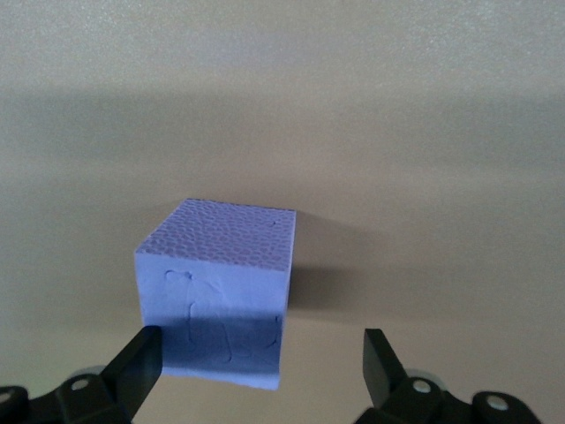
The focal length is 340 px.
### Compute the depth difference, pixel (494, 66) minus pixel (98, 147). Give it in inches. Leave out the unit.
-1.0

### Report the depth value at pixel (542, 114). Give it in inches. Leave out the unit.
6.0

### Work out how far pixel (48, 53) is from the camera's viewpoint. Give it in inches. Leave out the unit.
6.1

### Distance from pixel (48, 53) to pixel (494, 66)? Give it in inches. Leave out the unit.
7.9

